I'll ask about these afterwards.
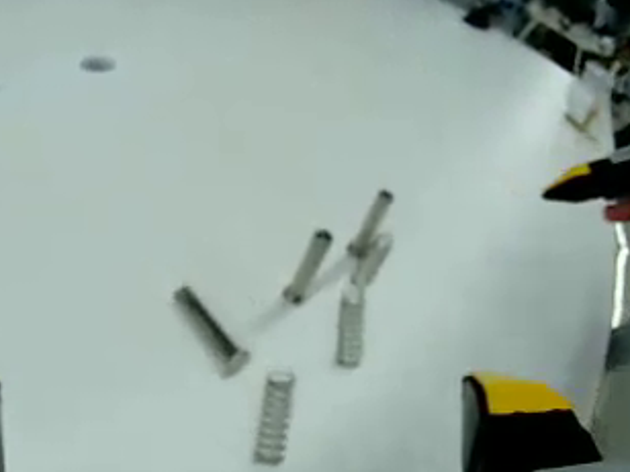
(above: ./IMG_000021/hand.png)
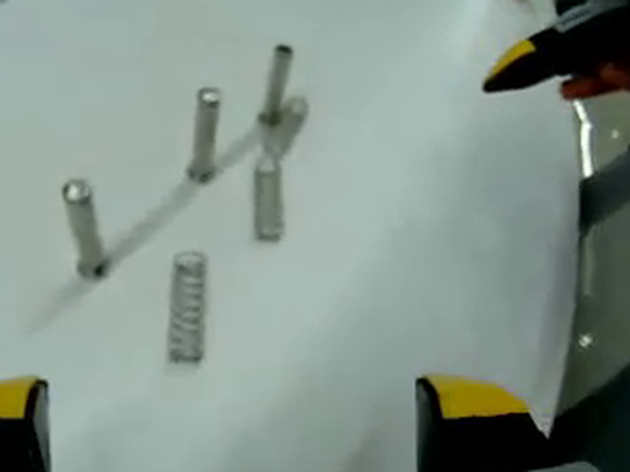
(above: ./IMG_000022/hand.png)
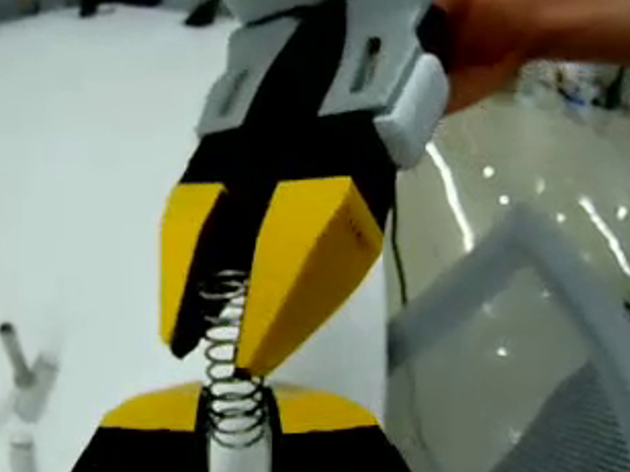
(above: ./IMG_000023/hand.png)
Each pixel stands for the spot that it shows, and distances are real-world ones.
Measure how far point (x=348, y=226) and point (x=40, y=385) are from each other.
260 millimetres.
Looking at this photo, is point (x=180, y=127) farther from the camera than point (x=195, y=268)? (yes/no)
Yes.
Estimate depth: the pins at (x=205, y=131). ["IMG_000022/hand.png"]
213 millimetres.
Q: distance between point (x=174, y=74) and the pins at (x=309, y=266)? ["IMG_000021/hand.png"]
309 millimetres.
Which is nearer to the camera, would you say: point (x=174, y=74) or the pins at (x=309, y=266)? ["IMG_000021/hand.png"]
The pins at (x=309, y=266).
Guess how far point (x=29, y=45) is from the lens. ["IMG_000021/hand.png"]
401 millimetres.
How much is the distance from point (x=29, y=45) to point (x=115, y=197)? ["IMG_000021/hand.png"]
299 millimetres.
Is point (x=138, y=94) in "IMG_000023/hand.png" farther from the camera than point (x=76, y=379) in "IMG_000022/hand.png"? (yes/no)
Yes.
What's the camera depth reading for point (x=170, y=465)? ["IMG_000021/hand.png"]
183 millimetres.
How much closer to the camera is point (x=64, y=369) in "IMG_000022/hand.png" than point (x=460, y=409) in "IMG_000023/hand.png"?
149 millimetres.
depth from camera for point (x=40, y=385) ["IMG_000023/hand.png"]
241 millimetres.
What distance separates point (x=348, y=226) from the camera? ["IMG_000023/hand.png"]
97 millimetres.
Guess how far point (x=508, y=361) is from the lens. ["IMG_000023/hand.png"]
296 millimetres.
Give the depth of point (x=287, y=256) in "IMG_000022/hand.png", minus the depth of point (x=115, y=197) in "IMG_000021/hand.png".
-63 millimetres.
